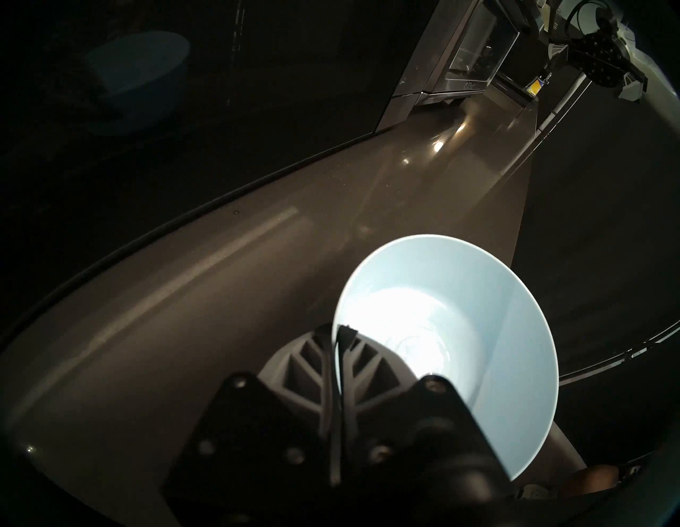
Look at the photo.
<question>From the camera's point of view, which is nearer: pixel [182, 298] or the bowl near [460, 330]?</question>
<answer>Pixel [182, 298] is closest.</answer>
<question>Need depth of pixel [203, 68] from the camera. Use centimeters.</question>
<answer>Estimated at 9.2 centimeters.</answer>
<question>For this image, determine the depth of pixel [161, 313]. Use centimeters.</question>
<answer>Looks like 12.1 centimeters.</answer>
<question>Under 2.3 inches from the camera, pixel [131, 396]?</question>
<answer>no</answer>
